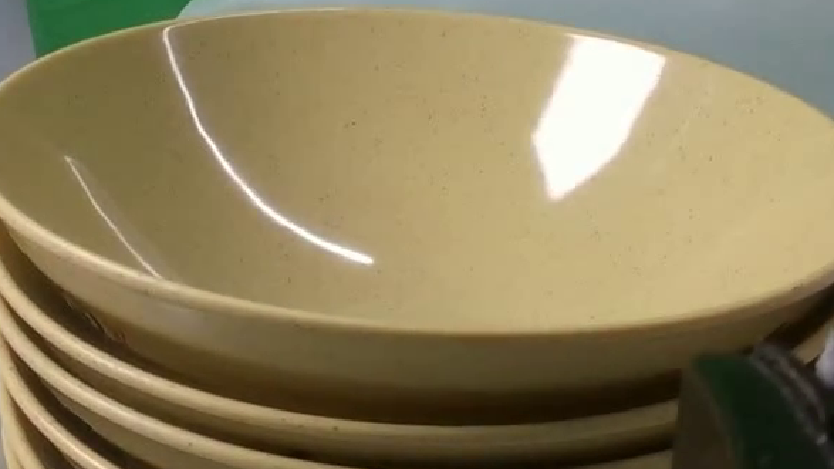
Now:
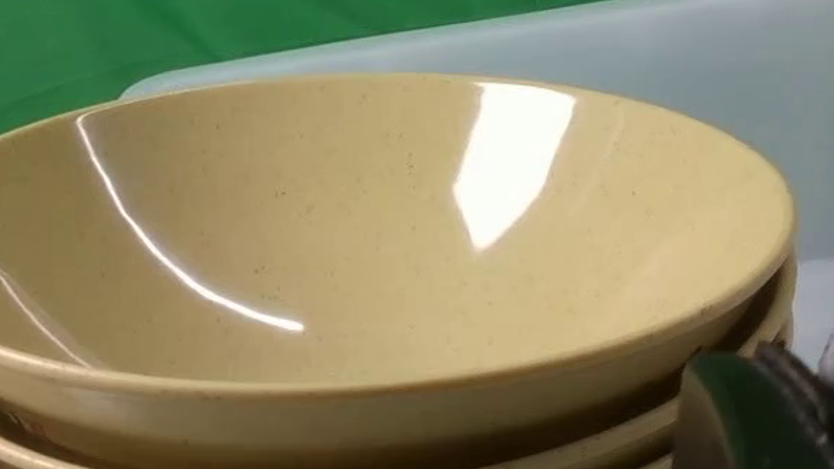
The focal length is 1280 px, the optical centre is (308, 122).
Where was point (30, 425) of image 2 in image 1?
[111, 331]
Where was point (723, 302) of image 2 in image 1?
[806, 285]
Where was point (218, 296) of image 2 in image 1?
[282, 218]
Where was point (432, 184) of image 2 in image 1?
[506, 129]
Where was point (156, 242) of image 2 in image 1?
[227, 160]
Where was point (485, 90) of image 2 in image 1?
[575, 42]
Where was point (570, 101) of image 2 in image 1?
[659, 61]
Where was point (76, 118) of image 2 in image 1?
[161, 30]
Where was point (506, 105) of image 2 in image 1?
[595, 60]
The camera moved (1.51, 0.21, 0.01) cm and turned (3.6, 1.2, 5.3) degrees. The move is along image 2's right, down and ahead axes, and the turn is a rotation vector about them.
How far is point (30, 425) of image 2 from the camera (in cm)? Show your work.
In image 1: (111, 331)
Lens distortion: small
With the camera's turn undone = (111, 331) rotated by (-3.6, -1.2, -5.3) degrees = (105, 434)
Disparity in x = 105 - 30 = 75 px
Pixels from centre = 105 - 308 = -203 px
Depth = (focal length * move right - pixels from centre * move ahead) / disparity = (1280 * 1.51 - (-203) * 0.01) / 75 = (1932.8 - (-2.03)) / 75 = 1934.83 / 75 = 25.8 cm
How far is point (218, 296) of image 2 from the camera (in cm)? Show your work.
In image 1: (282, 218)
Lens distortion: small
With the camera's turn undone = (282, 218) rotated by (-3.6, -1.2, -5.3) degrees = (268, 303)
Disparity in x = 268 - 218 = 50 px
Pixels from centre = 268 - 308 = -40 px
Depth = (focal length * move right - pixels from centre * move ahead) / disparity = (1280 * 1.51 - (-40) * 0.01) / 50 = (1932.8 - (-0.4)) / 50 = 1933.2 / 50 = 38.7 cm
